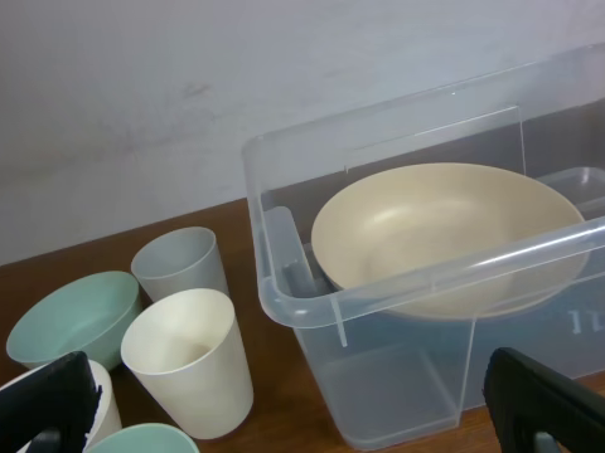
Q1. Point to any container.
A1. <420, 365>

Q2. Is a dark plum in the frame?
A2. No.

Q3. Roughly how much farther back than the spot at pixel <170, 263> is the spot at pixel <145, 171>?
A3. 21.8 cm.

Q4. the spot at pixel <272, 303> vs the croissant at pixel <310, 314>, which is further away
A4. I can't see the croissant here.

